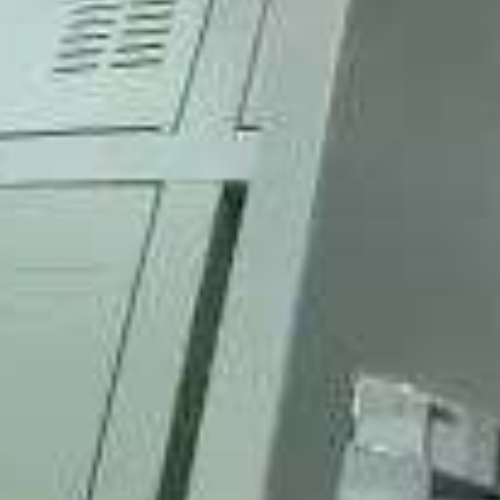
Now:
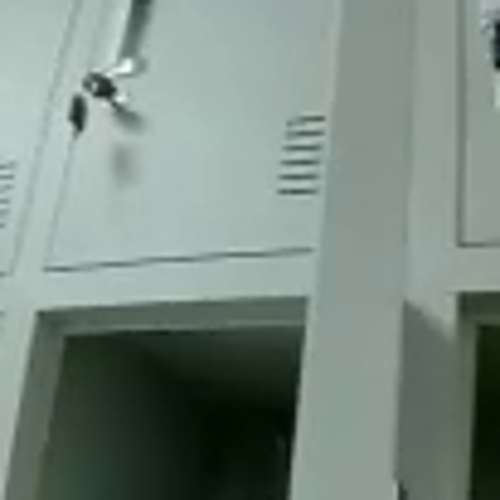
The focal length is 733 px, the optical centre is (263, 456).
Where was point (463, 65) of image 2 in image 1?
out of view
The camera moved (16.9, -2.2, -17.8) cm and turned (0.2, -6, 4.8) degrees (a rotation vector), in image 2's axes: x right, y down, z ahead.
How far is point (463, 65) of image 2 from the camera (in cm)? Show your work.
Same point in image 1: out of view, so can't triangulate
Estimated depth ≈ 43.4 cm
